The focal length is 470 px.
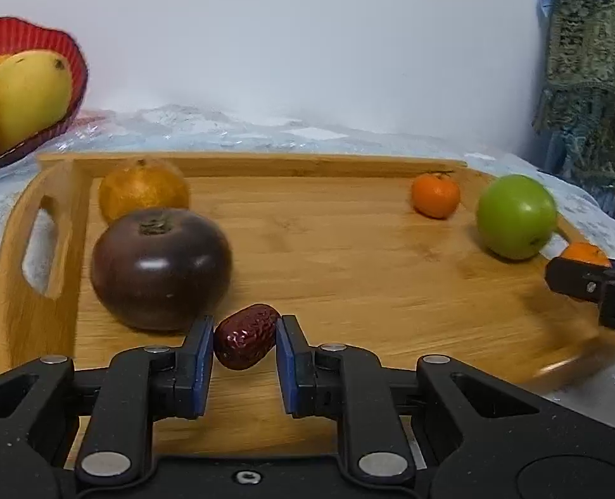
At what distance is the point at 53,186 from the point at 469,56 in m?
0.640

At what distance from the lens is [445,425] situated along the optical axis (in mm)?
79

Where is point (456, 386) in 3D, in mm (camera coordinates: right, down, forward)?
(32, 29, 94)

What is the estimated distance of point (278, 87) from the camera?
63.0cm

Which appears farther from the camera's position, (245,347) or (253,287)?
(253,287)

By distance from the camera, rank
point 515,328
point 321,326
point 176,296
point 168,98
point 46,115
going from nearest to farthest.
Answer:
point 176,296, point 321,326, point 515,328, point 46,115, point 168,98

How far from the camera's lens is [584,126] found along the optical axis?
0.590 m

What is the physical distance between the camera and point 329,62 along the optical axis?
628 mm

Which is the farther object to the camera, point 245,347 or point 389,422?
point 245,347

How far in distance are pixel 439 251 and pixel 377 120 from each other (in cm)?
42.4

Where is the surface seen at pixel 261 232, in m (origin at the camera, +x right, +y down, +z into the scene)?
(-0.029, -0.011, 0.297)

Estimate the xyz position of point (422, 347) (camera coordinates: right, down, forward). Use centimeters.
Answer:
(5.8, 5.0, 23.1)

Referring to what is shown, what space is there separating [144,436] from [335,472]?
30mm

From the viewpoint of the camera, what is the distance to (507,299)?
27.7 centimetres

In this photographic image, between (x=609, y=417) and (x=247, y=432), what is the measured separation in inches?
7.90

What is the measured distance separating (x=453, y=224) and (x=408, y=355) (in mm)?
158

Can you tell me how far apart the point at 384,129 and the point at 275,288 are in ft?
1.681

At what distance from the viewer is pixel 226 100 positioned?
62.3cm

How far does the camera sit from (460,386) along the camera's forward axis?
9.4 cm

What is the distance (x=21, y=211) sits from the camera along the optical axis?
0.208 m

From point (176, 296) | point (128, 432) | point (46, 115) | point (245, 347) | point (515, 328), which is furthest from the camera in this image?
point (46, 115)

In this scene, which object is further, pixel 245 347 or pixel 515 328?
pixel 515 328

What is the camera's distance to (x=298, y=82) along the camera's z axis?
63.3 cm
